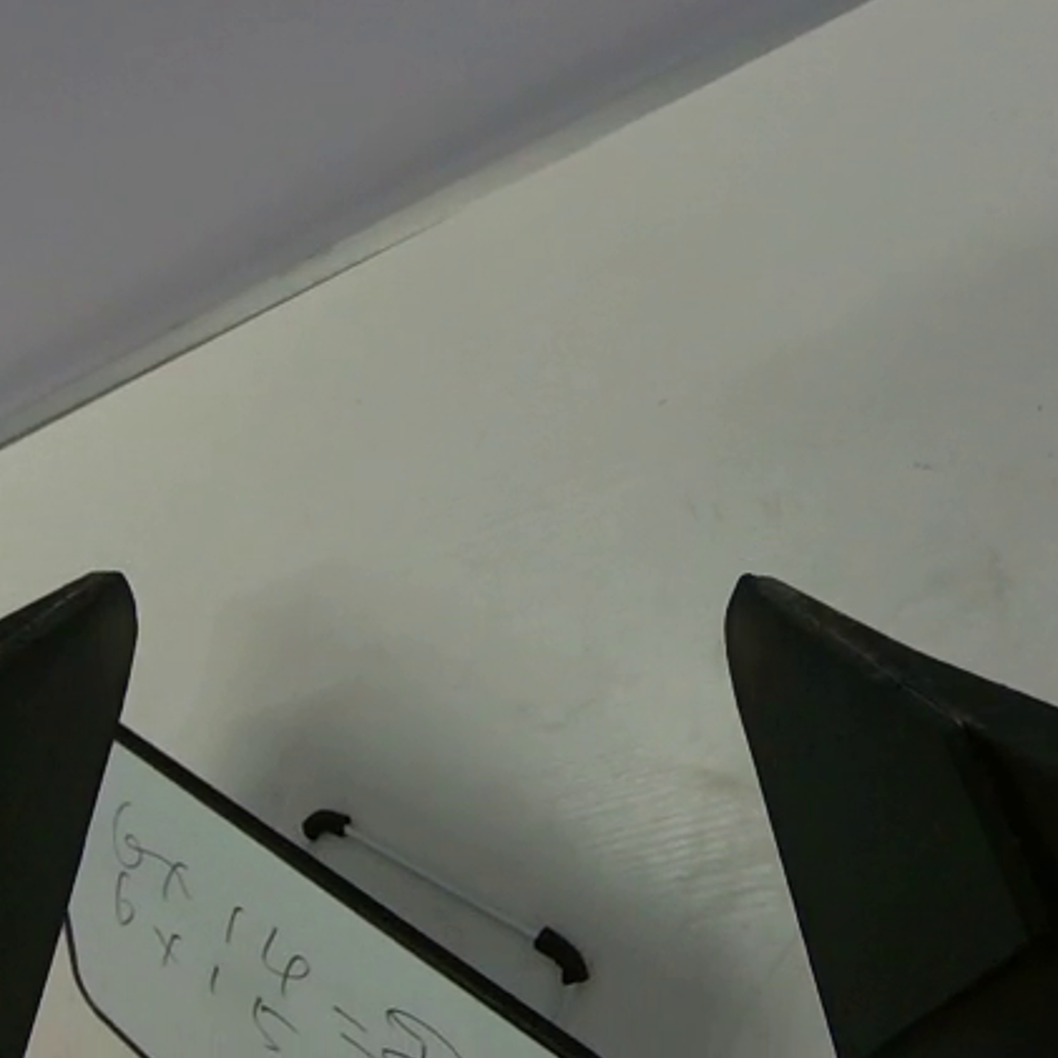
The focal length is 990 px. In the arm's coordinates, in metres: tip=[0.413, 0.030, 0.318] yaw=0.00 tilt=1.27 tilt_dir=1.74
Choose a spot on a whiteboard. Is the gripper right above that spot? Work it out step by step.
Whiteboard: pixel (219, 943)
Spot straight below the gripper: (792, 738)
Error right in the image ≈ -0.208 m
Error up in the image ≈ -0.079 m
Image right, in the arm's axes = (cos(yaw), sin(yaw)) = (cos(0.00), sin(0.00)) = (1.000, 0.000)
Image up, in the arm's axes = (-sin(yaw), cos(yaw)) = (0.000, 1.000)
Move = error right * image right + error up * image up = -0.208 * (1.000, 0.000) + (-0.079) * (0.000, 1.000) = (-0.208, -0.079) m
Goal = tip + move = (0.413, 0.030) + (-0.208, -0.079) = (0.205, -0.049) m
Distance to move = sqrt((-0.208)^2 + (-0.079)^2) = 0.222 m
Lined up (within 0.02 m)? 0.222 >= 0.02, so no
